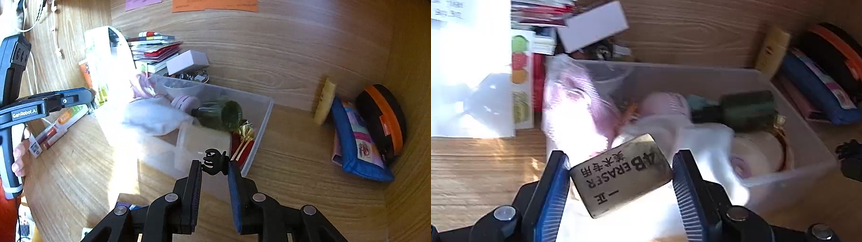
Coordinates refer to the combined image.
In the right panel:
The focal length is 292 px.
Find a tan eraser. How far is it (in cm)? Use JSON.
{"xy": [621, 180], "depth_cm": 11.6}
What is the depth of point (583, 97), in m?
0.20
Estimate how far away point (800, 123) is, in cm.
26.9
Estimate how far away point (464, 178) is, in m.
0.23
